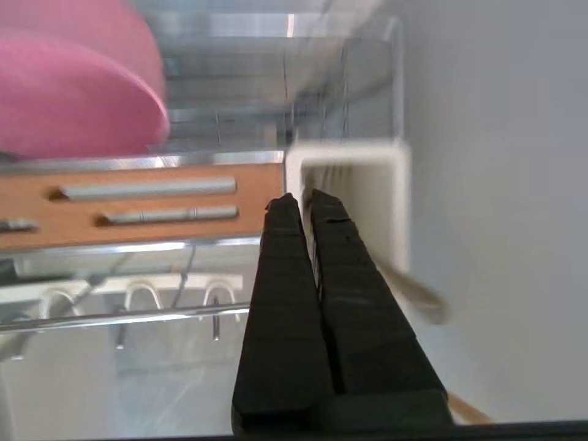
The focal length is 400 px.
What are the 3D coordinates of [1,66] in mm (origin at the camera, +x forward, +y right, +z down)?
(205, -157, -82)

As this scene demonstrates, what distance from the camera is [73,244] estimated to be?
0.823 feet

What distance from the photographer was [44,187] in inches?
9.81

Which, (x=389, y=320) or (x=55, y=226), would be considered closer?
(x=389, y=320)

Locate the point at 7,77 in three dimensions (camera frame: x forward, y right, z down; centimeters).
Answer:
(21.1, -15.8, -7.9)

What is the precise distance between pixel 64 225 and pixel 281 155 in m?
0.149

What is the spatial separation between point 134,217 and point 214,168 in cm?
6.1

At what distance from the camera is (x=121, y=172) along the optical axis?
25.2cm

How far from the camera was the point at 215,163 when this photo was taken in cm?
26.0

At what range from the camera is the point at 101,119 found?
0.250 metres

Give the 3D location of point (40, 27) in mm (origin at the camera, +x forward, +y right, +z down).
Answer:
(196, -129, -98)

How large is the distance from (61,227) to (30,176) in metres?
0.038

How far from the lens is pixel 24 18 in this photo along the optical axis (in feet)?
0.633

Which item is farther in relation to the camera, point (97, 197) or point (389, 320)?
point (97, 197)

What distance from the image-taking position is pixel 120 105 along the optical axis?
0.800ft

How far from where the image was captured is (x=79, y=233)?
0.825 feet

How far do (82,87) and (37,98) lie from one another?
0.028 metres

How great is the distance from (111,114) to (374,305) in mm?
228

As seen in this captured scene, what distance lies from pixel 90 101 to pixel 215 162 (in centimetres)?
8.4

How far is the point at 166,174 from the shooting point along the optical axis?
256 millimetres
